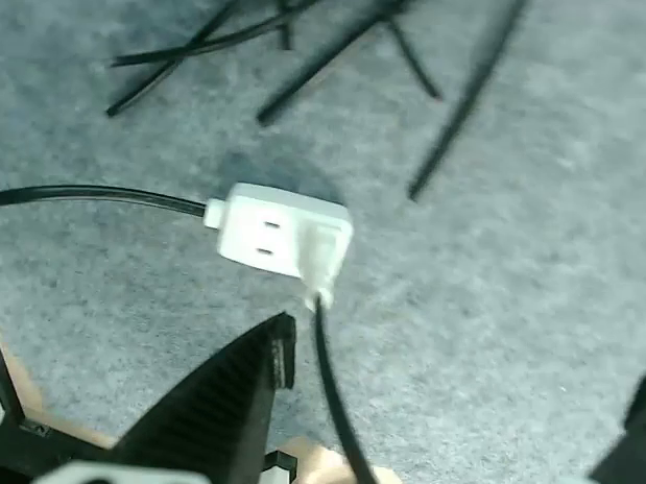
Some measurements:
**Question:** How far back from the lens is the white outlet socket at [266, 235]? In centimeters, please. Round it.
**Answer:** 19 centimeters

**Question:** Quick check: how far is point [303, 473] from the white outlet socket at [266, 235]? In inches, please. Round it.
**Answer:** 6 inches

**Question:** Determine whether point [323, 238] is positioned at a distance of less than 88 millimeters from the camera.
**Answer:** no

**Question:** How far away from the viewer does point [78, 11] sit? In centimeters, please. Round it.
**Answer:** 16 centimeters

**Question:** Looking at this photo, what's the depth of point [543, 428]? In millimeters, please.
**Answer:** 252 millimeters

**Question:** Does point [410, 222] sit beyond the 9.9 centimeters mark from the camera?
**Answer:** yes

